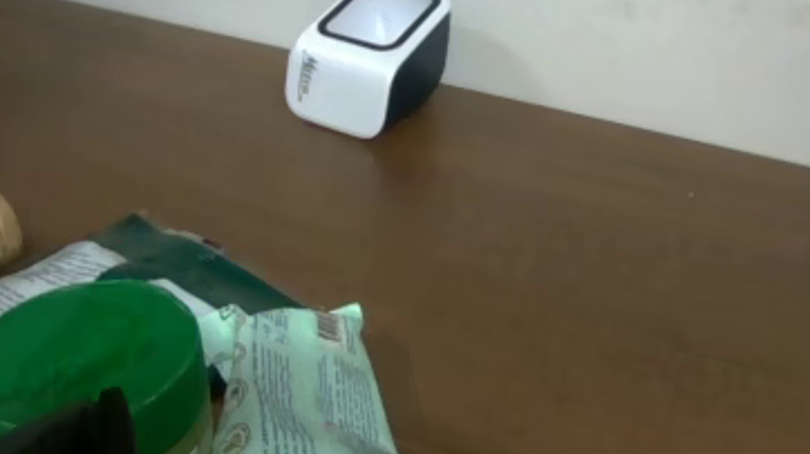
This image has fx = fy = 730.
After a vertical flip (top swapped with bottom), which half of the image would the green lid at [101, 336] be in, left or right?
left

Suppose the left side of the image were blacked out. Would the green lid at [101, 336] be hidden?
yes

